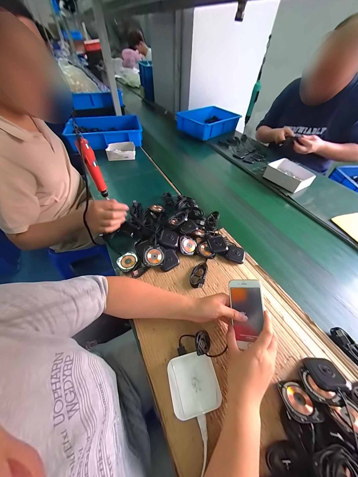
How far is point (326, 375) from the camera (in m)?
0.328
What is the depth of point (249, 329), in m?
0.351
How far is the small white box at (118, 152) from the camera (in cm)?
90.6
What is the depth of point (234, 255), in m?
0.510
